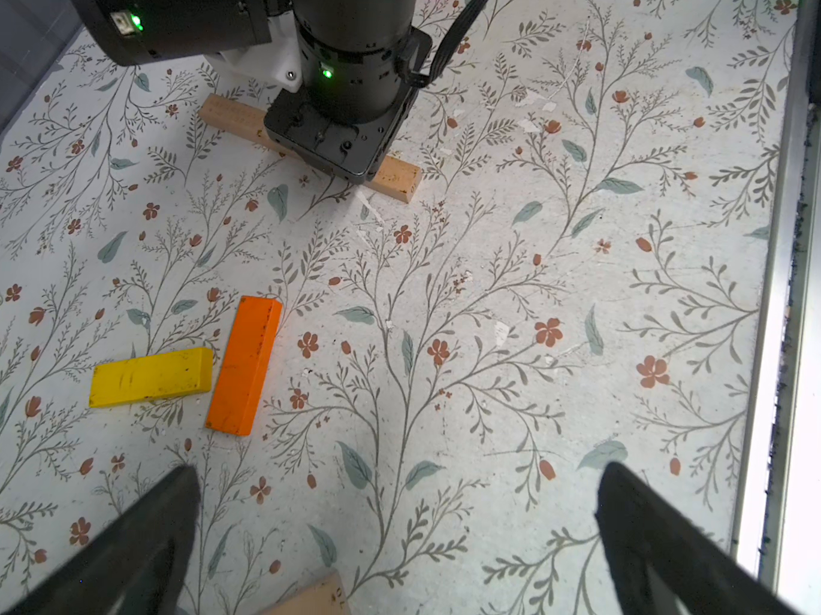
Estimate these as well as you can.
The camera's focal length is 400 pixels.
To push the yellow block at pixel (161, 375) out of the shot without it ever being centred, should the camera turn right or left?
right

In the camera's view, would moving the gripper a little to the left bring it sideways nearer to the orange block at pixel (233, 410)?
yes

